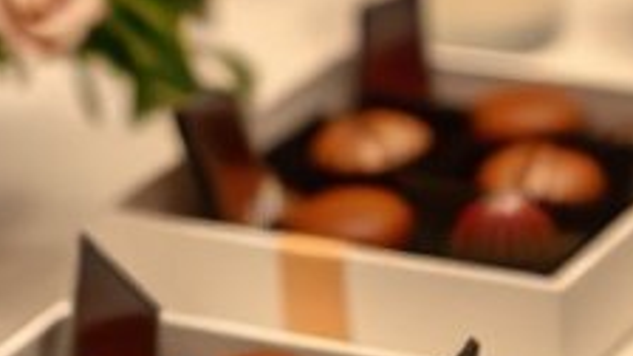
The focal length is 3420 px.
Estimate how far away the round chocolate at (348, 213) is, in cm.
126.0
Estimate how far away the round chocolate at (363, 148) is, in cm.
132.2
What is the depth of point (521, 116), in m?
1.331
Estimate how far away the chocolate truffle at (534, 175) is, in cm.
127.3
